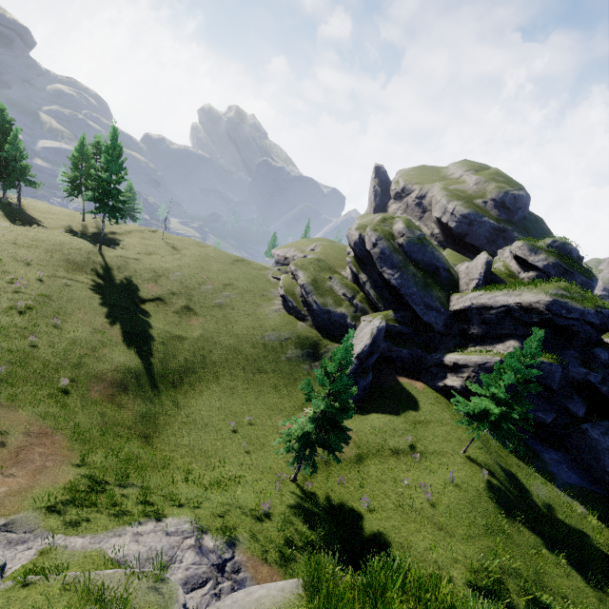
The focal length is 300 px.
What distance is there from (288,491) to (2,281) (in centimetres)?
2885

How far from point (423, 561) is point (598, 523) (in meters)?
13.8

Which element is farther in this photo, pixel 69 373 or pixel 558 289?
pixel 558 289

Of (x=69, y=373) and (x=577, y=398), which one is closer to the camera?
(x=69, y=373)

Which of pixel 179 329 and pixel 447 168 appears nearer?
pixel 179 329

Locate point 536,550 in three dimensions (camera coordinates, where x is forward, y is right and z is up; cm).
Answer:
(1686, 1283, -1362)

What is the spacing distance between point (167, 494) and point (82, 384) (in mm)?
10651

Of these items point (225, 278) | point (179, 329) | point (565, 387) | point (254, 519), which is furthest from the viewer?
point (225, 278)

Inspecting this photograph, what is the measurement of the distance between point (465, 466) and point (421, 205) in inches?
2058

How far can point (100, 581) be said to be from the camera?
763 centimetres

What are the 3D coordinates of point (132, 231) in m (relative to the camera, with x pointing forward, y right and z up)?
(53.91, -30.41, 12.89)

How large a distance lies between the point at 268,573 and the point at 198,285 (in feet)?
112

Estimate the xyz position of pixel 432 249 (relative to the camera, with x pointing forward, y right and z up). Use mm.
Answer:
(35188, 14790, 6323)

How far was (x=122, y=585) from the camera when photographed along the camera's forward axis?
7.63 meters

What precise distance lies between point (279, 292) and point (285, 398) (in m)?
16.6

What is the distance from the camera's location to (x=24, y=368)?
1912 cm

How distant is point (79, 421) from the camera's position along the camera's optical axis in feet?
59.9

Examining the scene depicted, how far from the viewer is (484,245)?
168 feet

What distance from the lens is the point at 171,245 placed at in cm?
5209

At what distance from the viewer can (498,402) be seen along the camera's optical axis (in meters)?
20.9

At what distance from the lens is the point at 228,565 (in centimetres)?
1204

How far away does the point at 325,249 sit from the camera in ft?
175

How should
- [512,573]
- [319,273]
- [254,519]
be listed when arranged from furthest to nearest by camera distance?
[319,273]
[512,573]
[254,519]
